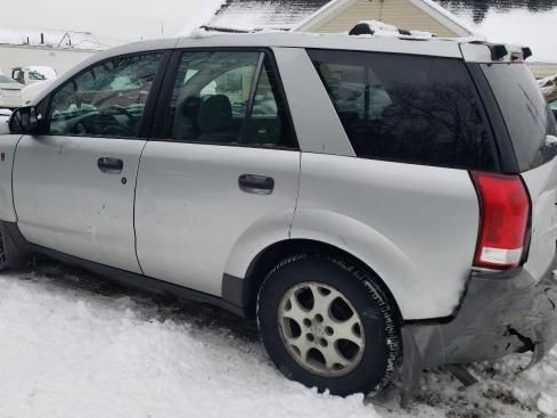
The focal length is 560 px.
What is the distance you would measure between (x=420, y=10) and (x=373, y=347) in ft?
56.0

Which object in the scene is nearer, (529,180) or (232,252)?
(529,180)

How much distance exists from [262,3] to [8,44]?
25130mm

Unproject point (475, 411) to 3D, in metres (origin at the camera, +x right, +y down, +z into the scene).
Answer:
(0.96, 0.99, 2.78)

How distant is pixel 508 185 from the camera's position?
2.28m

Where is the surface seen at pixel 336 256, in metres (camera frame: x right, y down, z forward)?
(0.27, 0.22, 2.63)

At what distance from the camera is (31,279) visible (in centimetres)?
403

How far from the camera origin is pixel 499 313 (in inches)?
93.8

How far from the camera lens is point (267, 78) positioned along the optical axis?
9.24 feet

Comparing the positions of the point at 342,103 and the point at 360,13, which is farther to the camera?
the point at 360,13

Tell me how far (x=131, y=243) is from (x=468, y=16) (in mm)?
20421

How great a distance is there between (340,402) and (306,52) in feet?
5.53

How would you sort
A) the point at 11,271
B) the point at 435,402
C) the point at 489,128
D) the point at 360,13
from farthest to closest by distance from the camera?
the point at 360,13, the point at 11,271, the point at 435,402, the point at 489,128

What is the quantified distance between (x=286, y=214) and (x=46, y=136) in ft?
6.16

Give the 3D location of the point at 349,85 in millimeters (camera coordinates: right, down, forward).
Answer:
(330, -576, 2614)

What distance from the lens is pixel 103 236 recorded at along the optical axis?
3370 millimetres

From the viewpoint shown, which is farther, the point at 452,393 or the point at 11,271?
the point at 11,271

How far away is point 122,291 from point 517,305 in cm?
263

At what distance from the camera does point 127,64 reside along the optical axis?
3.37 m

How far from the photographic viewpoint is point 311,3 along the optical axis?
23.8 m

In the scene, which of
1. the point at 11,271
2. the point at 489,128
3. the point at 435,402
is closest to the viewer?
the point at 489,128

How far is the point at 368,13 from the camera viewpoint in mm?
18339

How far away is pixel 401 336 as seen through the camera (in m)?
2.55
